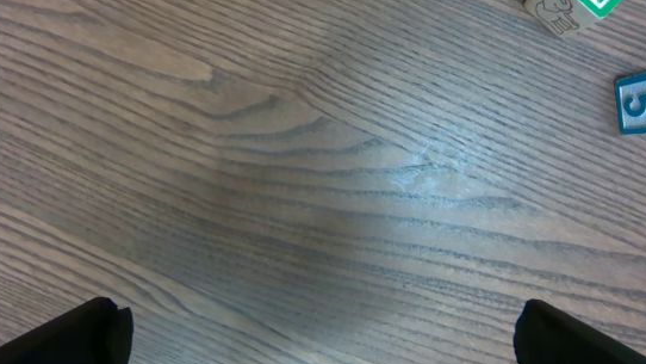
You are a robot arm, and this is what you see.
500 millimeters — is pixel (x=349, y=134) closer than that to the camera? (yes/no) yes
How far from the camera would you say pixel (x=404, y=50) is? Measure in mm. 215
What's the spatial distance between pixel (x=49, y=251) and pixel (x=35, y=298)? Measure in mm. 31
Depth estimate for pixel (x=365, y=99), please. Measure in mm. 216
Need depth of pixel (x=106, y=34) from the camera. Measure in mm. 217
What's the straight distance from pixel (x=575, y=251) over to pixel (x=365, y=99)? Measure in mm. 144
How far back from the lens is pixel (x=35, y=298)? Measure in mm. 224
Quick one: depth of pixel (x=49, y=251)? Measure in mm. 223
